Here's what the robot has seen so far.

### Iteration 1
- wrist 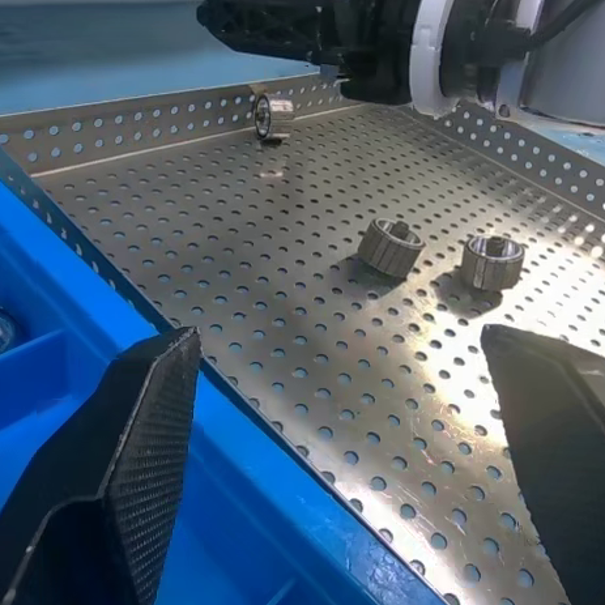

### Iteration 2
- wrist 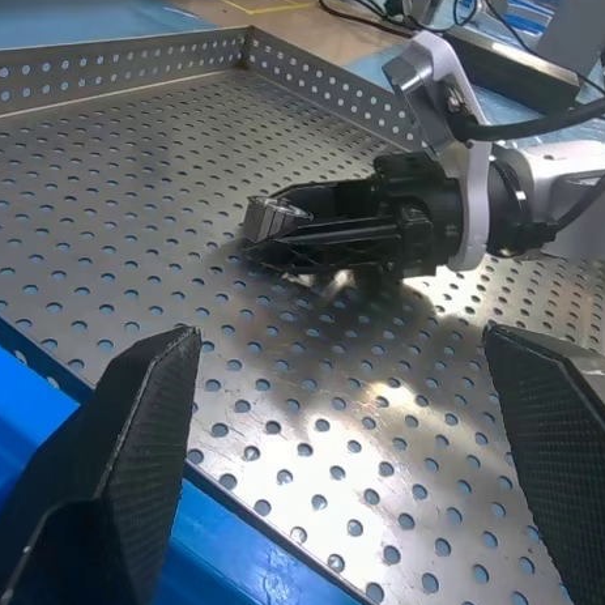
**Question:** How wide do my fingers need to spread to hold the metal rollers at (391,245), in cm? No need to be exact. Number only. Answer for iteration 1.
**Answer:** 3

